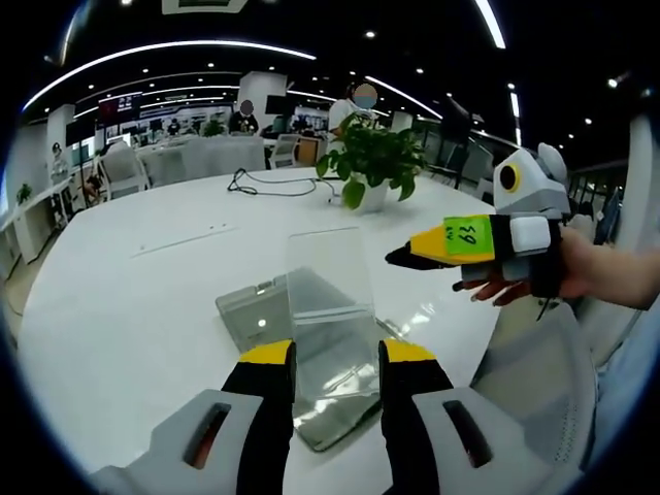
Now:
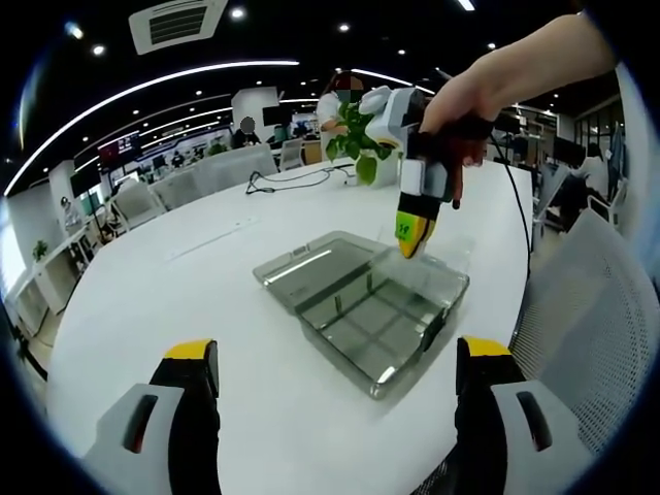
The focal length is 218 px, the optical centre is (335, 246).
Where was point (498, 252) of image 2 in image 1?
[465, 316]
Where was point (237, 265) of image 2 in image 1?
[202, 280]
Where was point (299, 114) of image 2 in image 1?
[303, 108]
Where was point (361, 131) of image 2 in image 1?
[357, 153]
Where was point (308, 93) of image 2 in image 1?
[317, 89]
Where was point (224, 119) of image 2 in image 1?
[229, 96]
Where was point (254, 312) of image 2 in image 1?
[212, 342]
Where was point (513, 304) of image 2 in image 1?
[464, 378]
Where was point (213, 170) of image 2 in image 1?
[204, 151]
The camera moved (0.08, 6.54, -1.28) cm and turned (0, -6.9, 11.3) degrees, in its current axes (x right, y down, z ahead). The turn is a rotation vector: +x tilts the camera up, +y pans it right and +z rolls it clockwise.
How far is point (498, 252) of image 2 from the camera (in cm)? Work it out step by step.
Match in image 1: (465, 316)
Lens distortion: too large to triangulate
Estimated depth ≈ 31.6 cm
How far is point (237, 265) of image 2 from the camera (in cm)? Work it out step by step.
Match in image 1: (202, 280)
Lens distortion: too large to triangulate
Estimated depth ≈ 36.0 cm
